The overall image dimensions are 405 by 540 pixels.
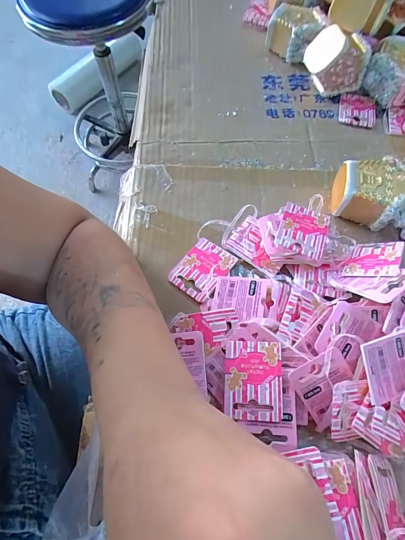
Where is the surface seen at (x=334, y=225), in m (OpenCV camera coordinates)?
(0.144, -0.048, 0.349)

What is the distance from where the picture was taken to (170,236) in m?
0.34

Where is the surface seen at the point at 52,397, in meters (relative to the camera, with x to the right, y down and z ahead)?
(-0.175, 0.150, 0.376)

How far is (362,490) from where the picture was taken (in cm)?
20.8

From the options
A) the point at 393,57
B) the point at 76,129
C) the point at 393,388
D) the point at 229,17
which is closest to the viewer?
the point at 393,388

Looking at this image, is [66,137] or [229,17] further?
[66,137]

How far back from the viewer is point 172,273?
1.044ft

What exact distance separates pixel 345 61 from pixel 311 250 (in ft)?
0.90

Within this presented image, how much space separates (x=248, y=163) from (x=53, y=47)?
5.144 feet

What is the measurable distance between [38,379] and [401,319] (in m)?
0.39

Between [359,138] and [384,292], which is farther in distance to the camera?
[359,138]

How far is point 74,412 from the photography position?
37.0 centimetres

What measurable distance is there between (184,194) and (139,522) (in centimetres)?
31.2

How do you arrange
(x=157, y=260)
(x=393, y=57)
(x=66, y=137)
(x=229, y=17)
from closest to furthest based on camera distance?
(x=157, y=260) → (x=393, y=57) → (x=229, y=17) → (x=66, y=137)

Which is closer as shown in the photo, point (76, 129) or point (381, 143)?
point (381, 143)

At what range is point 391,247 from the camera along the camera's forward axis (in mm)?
308

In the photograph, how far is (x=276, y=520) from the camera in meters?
0.09

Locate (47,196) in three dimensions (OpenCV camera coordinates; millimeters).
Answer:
(-132, -62, 274)

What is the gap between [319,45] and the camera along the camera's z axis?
41.7 cm

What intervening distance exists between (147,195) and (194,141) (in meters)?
0.10

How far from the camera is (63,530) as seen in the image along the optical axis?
0.22m

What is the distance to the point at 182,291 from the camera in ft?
1.03

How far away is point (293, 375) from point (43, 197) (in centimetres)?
25.2
